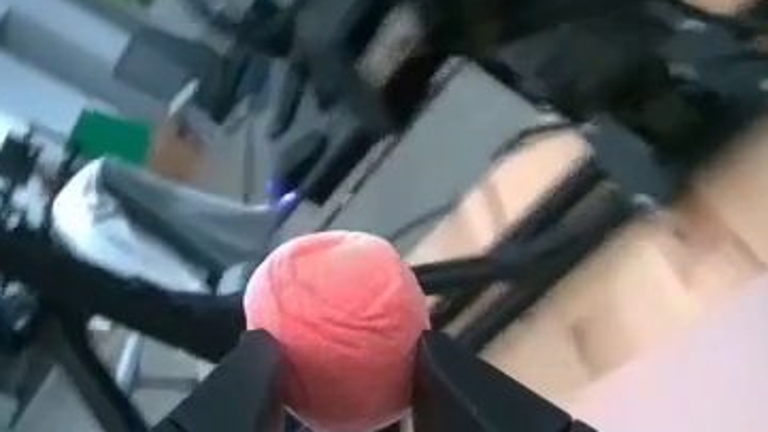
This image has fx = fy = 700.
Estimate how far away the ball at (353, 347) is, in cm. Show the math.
Physical size ≈ 3.2 cm
Endpoints: (301, 236), (389, 423)
Size in pixels = √((389 - 301)² + (423 - 236)²) = 207 px
Depth = focal length · physical size / size in pixels = 700 · 3.2 / 207 = 10.8 cm
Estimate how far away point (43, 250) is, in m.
0.537
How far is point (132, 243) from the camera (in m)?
1.561
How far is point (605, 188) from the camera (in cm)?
54.2
